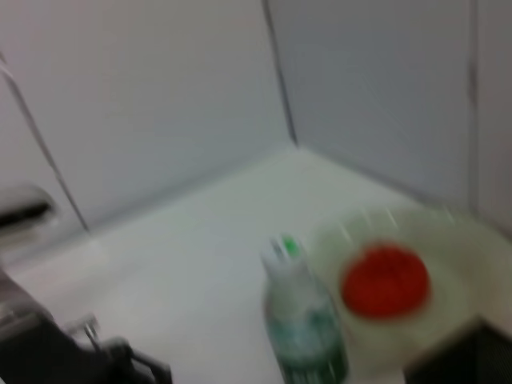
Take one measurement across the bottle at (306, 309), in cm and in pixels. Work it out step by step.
Actual size ≈ 5.5 cm
Edges: (265, 319), (333, 304)
Apparent size = sqrt((333 - 265)^2 + (319 - 304)^2) = 70 px
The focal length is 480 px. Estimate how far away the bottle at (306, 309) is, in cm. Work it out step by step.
Distance = focal length * actual size / apparent size = 480 * 5.5 / 70 = 37.7 cm
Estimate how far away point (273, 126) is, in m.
0.887
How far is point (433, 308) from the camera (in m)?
0.500
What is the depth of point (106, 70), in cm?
73.0
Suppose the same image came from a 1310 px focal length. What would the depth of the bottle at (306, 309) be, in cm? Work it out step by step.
Distance = focal length * actual size / apparent size = 1310 * 5.5 / 70 = 102.9 cm
